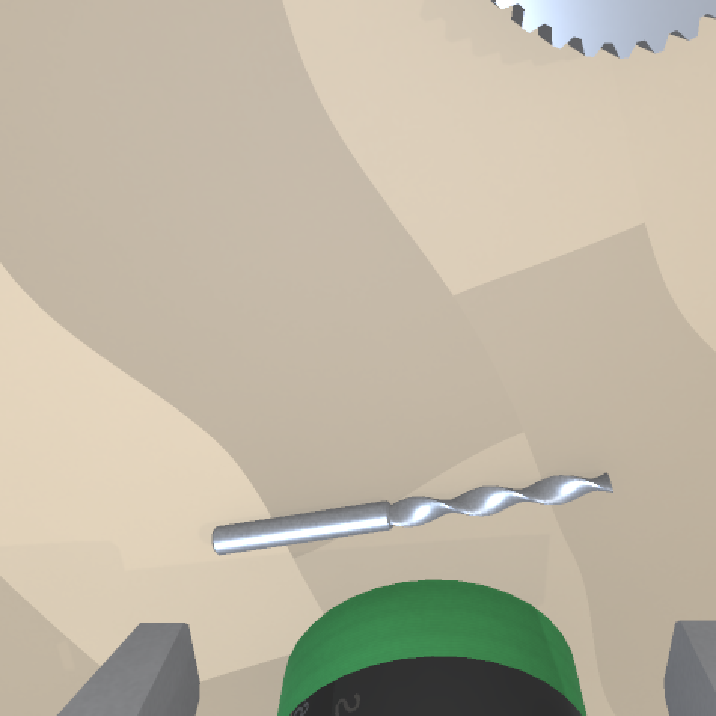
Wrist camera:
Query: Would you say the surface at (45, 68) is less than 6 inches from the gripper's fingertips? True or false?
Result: true
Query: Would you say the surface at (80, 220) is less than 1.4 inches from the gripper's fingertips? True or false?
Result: false
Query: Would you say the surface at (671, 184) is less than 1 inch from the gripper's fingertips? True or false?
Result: false
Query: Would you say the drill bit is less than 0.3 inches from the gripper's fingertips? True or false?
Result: false
